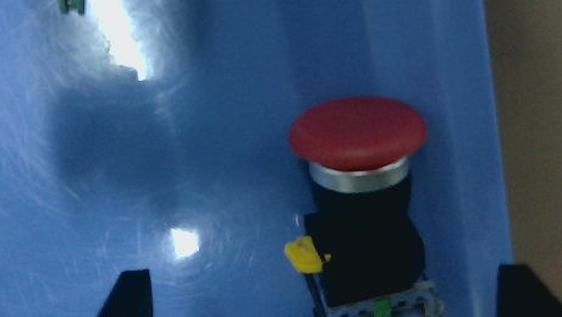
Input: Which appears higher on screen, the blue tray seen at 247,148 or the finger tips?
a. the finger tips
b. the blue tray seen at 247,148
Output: b
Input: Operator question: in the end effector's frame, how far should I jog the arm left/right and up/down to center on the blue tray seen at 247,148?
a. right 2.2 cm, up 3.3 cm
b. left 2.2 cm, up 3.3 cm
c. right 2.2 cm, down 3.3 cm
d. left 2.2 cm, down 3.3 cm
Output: b
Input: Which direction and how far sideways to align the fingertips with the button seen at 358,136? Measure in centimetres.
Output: Right 1.0 cm.
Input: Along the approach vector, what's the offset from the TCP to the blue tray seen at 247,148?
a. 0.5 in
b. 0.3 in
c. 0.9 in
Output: c
